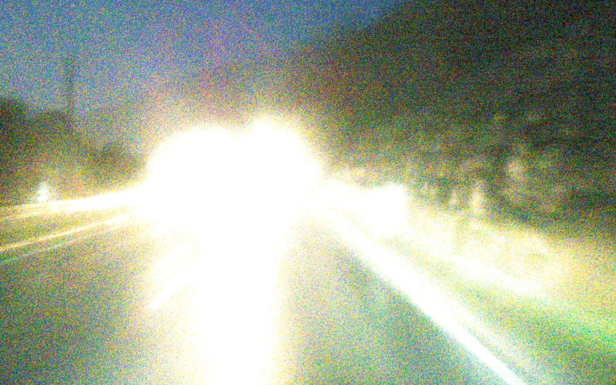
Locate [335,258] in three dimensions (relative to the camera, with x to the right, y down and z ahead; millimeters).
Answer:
(536, 1216, 13321)

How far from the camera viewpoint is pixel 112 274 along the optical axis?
1070 centimetres

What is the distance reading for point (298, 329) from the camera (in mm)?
6919

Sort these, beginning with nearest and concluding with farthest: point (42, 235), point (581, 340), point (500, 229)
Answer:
point (581, 340) → point (500, 229) → point (42, 235)

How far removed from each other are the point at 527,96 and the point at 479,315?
144 inches

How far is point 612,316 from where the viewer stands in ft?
20.3

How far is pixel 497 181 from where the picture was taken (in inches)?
417

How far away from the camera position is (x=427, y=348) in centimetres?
621

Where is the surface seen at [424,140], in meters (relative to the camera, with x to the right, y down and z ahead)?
(2.85, -1.20, 16.58)

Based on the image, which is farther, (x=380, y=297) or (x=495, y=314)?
(x=380, y=297)

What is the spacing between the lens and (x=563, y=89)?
335 inches

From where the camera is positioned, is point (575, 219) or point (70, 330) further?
point (575, 219)

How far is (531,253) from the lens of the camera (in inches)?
348

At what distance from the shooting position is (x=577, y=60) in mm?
7974

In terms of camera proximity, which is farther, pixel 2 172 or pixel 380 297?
pixel 2 172

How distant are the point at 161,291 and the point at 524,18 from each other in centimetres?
1750

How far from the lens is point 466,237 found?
11418 millimetres

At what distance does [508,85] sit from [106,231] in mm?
12082

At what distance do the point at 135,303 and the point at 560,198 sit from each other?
17.0 ft

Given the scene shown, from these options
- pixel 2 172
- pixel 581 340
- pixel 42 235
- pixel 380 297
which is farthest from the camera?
pixel 42 235

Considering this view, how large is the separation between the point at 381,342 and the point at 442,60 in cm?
2278

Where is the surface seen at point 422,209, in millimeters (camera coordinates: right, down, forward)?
(2568, 366, 15337)

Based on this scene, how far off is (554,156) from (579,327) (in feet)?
8.75
